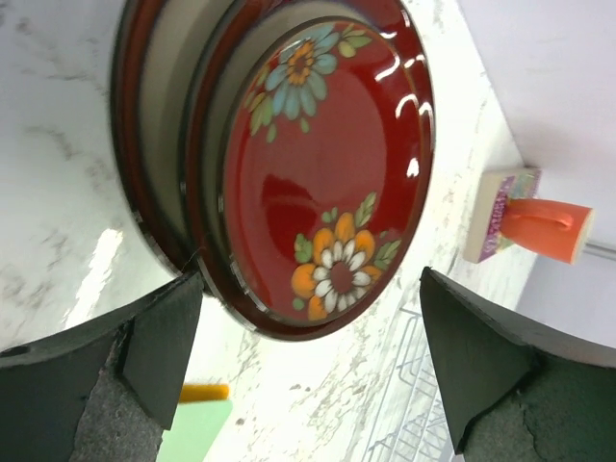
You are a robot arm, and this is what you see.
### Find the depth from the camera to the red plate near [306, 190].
Approx. 19.9 cm.

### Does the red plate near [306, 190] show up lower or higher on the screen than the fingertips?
Higher.

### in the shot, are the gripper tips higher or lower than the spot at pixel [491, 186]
Lower.

